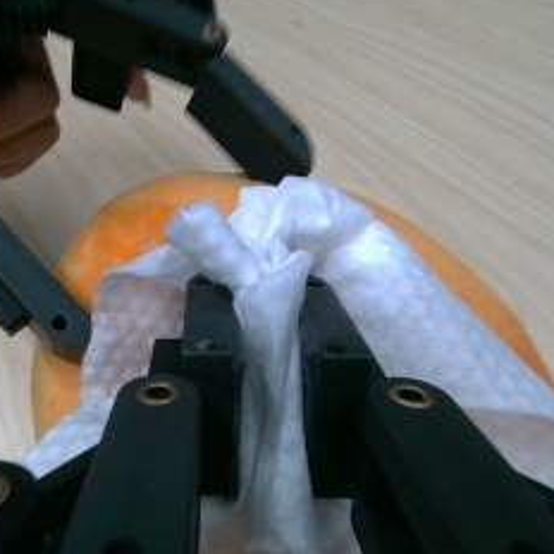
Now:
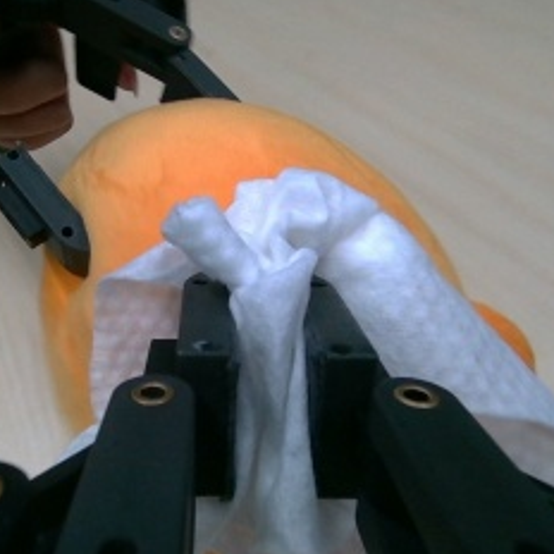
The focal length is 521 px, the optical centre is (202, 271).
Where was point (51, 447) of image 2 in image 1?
hidden
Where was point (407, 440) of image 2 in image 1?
on the gripper
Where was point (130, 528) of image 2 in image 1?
on the gripper
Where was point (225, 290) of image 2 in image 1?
moved
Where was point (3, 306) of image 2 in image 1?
out of view
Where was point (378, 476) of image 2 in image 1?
on the gripper
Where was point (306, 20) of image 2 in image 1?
out of view
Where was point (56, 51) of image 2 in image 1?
moved
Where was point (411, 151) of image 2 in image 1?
[414, 139]
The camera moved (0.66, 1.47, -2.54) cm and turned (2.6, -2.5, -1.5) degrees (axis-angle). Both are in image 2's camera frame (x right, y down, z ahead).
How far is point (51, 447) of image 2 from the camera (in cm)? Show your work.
In image 1: hidden, so can't triangulate
Depth by eye ≈ 20.6 cm
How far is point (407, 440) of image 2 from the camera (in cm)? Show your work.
In image 1: it moves with the camera, so can't triangulate
Depth by eye ≈ 5.9 cm
